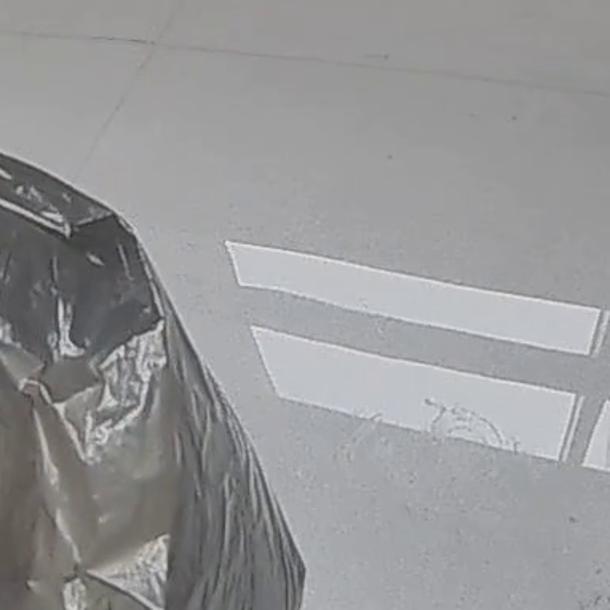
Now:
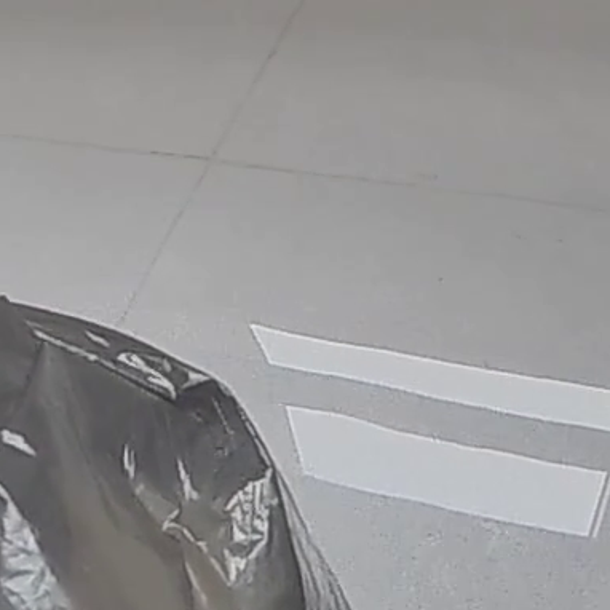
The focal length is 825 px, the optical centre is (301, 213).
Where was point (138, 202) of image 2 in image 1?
[80, 86]
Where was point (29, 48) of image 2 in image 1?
out of view
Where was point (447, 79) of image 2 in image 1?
out of view
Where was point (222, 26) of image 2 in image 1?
out of view
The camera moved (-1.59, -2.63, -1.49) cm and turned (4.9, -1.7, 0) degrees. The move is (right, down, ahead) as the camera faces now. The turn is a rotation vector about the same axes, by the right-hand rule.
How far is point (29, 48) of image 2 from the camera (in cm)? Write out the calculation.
In image 1: out of view, so can't triangulate
Depth ~ 64.0 cm
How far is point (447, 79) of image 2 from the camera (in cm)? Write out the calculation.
In image 1: out of view, so can't triangulate
Depth ~ 52.3 cm
